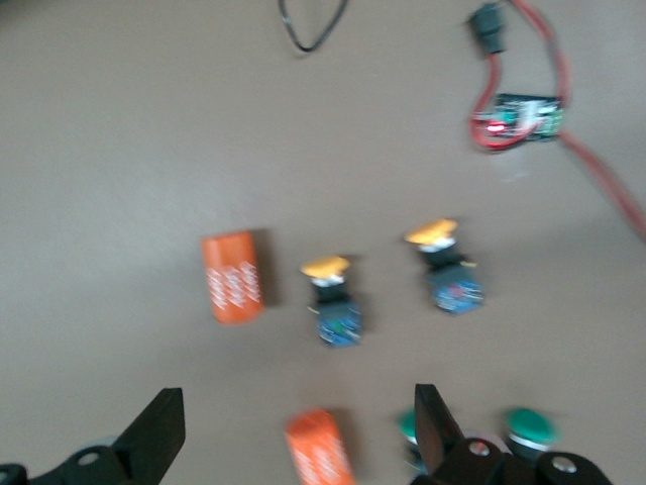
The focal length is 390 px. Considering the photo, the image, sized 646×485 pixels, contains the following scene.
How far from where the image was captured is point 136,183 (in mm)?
393

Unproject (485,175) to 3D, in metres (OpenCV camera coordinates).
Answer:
(0.138, -0.062, 0.339)

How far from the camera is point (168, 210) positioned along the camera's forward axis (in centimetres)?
39.3

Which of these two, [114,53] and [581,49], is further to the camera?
[114,53]

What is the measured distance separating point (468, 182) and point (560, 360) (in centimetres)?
18.3

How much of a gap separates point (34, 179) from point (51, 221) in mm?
47

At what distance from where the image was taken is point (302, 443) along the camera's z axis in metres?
0.365

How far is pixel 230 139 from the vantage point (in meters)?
0.371

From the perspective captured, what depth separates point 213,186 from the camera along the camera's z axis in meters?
0.382

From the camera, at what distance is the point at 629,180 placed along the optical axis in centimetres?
32.1

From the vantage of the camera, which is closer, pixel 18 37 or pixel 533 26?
pixel 533 26

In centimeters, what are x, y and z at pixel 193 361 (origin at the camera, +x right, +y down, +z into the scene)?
(-14.2, 12.2, 41.5)

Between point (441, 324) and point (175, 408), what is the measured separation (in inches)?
10.98

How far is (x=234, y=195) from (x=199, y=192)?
37 millimetres

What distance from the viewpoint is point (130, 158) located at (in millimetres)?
390

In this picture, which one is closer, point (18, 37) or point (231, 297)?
point (231, 297)

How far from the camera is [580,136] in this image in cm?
32.2

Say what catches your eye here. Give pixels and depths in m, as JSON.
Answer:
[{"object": "green cap", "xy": [530, 427], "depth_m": 0.345}, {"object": "yellow-capped buttons", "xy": [332, 299], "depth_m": 0.355}]
